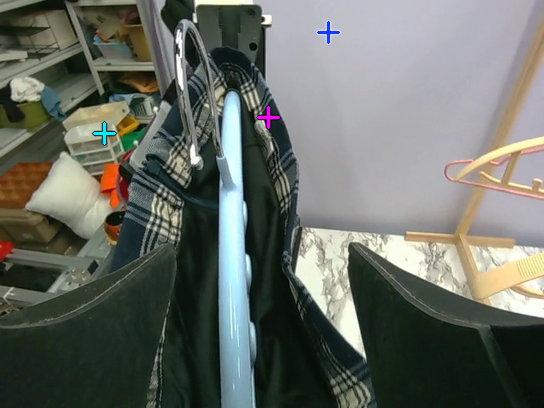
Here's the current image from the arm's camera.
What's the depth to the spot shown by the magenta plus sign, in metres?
0.264 meters from the camera.
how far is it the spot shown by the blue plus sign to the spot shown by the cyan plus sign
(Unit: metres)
Best guess: 1.647 meters.
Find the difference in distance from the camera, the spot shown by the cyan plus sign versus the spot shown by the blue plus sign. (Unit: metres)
It's 1.245 meters farther away.
